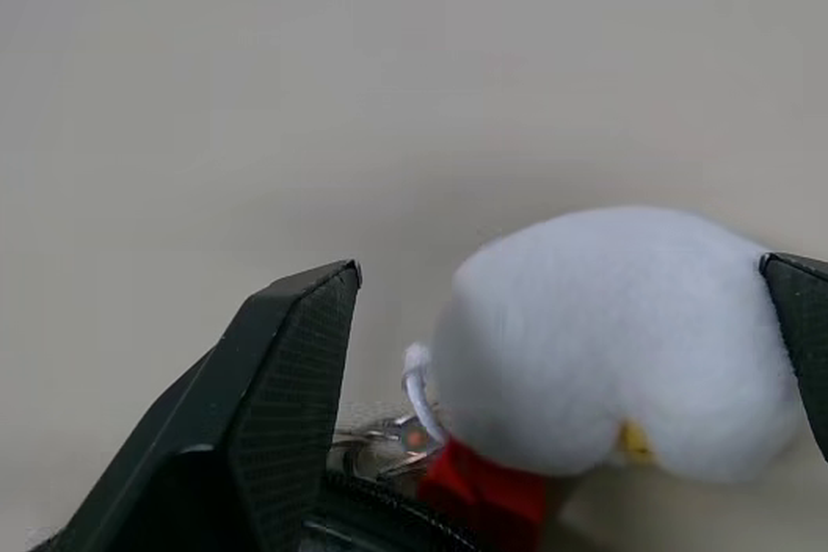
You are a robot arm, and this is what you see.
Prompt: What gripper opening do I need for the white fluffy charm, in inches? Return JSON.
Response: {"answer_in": 2.2}

